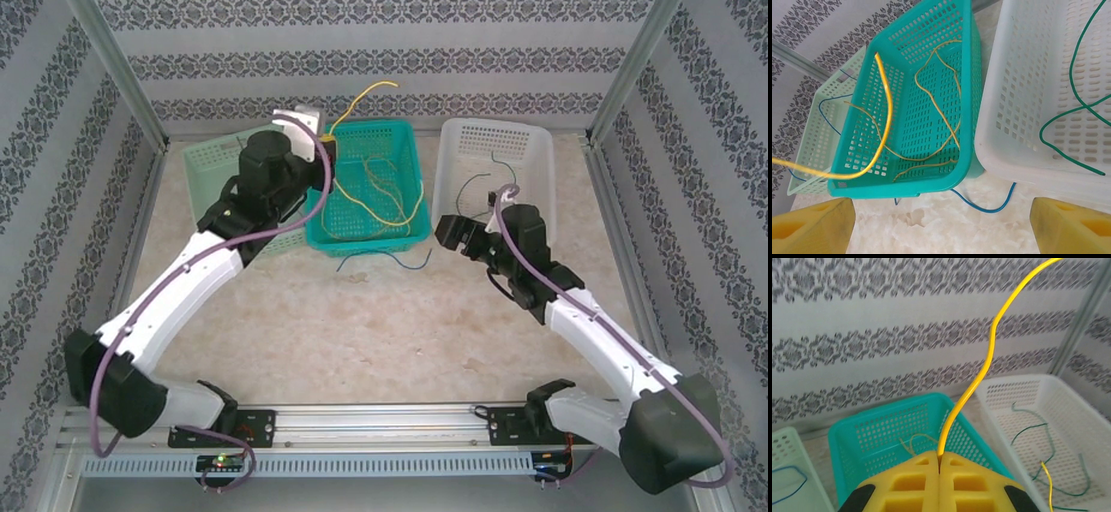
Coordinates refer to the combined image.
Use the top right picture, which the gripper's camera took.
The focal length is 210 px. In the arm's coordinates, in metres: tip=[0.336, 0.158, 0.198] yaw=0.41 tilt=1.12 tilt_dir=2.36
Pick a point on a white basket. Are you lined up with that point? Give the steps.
White basket: pixel (1026, 79)
Where the gripper would land, going straight down: (1046, 232)
Offset right in the image ~ 0.031 m (measured parallel to the ground, though from here the point appears left of the landing spot)
Offset up in the image ~ 0.158 m
Image right, in the arm's axes = (cos(yaw), sin(yaw)) = (cos(0.41), sin(0.41)) = (0.917, 0.399)
Image up, in the arm's axes = (-sin(yaw), cos(yaw)) = (-0.399, 0.917)
Move = offset right * image right + offset up * image up = 0.031 * (0.917, 0.399) + 0.158 * (-0.399, 0.917) = (-0.035, 0.157) m
New position = tip + move = (0.336, 0.158) + (-0.035, 0.157) = (0.301, 0.315) m
Distance to move = sqrt((-0.035)**2 + 0.157**2) = 0.161 m
Lined up (within 0.02 m)? 0.161 >= 0.02, so no
